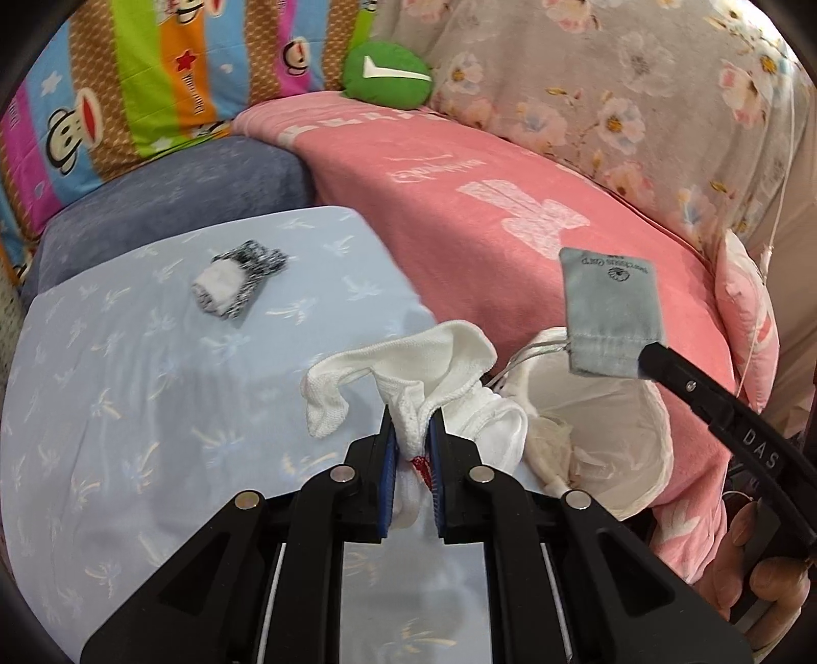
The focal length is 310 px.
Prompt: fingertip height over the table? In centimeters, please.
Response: About 13.8 cm.

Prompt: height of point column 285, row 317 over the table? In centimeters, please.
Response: About 0.0 cm.

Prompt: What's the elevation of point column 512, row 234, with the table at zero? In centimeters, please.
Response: About 4.7 cm.

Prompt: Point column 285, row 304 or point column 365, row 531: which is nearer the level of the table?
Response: Point column 285, row 304.

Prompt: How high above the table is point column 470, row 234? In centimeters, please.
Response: About 2.7 cm.

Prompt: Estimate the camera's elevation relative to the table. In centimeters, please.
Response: About 25.8 cm.

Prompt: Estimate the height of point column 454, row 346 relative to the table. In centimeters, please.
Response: About 16.1 cm.

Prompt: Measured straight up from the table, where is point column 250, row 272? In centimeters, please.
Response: About 2.4 cm.

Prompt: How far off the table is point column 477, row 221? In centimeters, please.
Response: About 4.3 cm.

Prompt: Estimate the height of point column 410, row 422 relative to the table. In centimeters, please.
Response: About 16.0 cm.

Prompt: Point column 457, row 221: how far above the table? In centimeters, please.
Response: About 3.3 cm.

